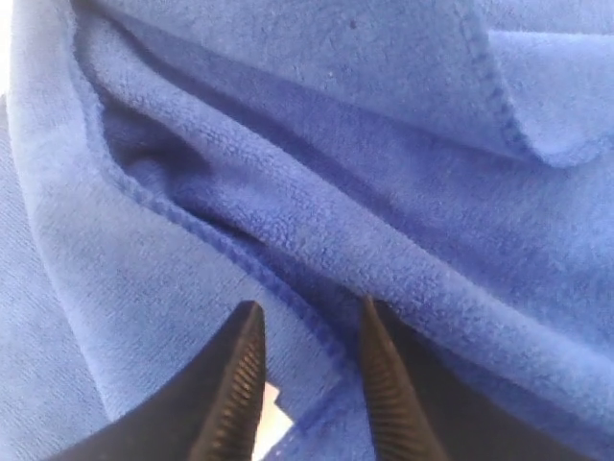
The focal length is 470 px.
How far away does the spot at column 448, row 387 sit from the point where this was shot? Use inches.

3.1 in

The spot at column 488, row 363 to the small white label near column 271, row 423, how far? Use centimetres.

5.7 cm

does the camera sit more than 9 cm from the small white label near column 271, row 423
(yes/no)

yes

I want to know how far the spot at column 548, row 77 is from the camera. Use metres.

0.142 m

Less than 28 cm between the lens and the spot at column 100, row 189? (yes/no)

yes

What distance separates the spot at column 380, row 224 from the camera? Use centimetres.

13.0 cm

